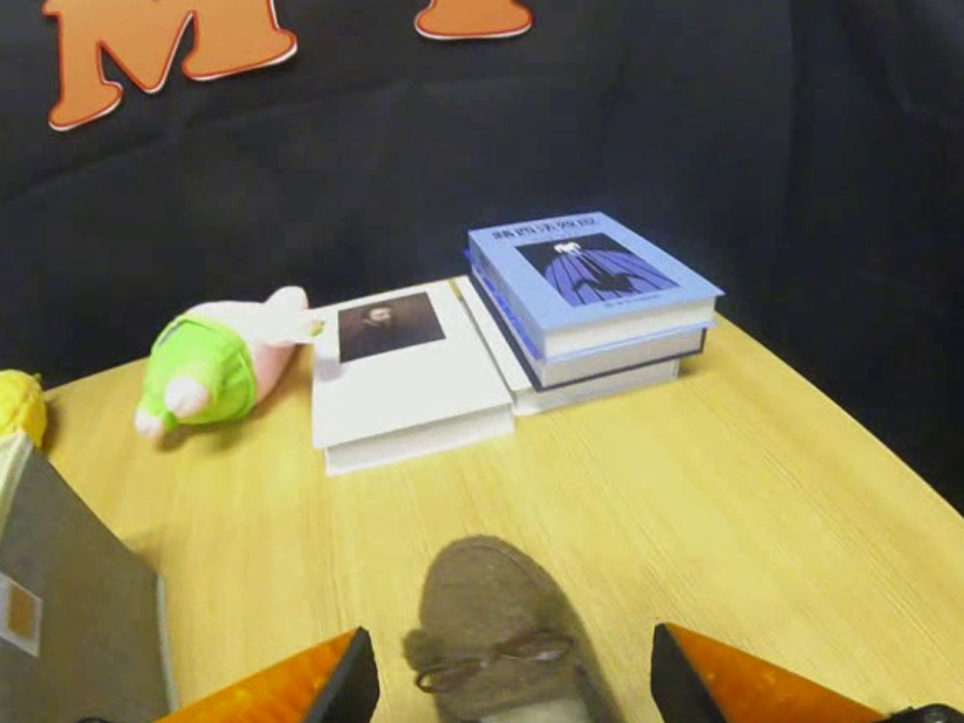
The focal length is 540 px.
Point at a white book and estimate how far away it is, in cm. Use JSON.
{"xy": [411, 396], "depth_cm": 45.1}
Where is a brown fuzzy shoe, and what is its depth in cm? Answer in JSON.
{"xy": [501, 652], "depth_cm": 22.0}
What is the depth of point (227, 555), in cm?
35.7
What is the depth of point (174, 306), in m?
0.67
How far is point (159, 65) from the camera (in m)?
0.44
